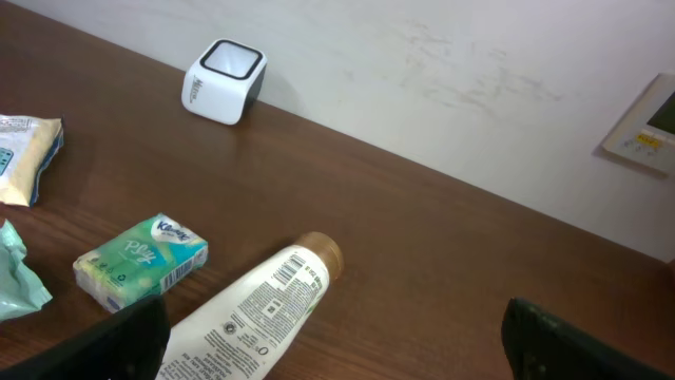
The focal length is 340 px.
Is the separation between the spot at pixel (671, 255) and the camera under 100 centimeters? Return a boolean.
true
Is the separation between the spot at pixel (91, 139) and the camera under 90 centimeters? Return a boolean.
true
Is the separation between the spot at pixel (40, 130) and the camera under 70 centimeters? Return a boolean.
true
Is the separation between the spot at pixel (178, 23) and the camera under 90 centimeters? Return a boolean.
true
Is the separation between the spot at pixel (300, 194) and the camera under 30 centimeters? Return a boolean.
false
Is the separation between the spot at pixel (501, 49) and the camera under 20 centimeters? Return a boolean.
false
